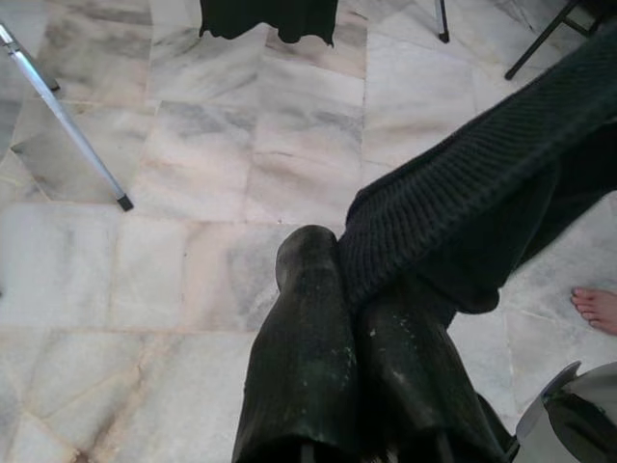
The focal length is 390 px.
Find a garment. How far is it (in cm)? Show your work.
Pixel: (228, 18)
Edges: (203, 18), (334, 22)
Span in the image = √((334 − 203)² + (22 − 18)²) = 131 px
Physical span ≈ 31.9 cm
Depth = focal length × physical span / span in the image = 390 × 31.9 / 131 = 95.0 cm
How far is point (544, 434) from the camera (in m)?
0.370
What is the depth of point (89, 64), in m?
1.020
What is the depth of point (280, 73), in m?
1.044
